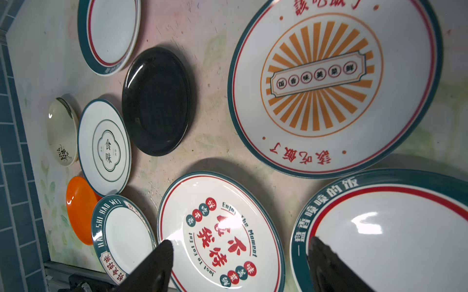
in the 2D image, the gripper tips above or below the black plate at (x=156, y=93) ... below
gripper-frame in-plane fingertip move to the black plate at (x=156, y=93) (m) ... left 0.127, up 0.048
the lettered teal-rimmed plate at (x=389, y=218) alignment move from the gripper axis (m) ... right 0.149, down 0.037
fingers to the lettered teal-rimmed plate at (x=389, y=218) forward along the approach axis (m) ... 0.053
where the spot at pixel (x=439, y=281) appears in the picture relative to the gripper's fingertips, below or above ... below
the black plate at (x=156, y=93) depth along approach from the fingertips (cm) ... 21.6
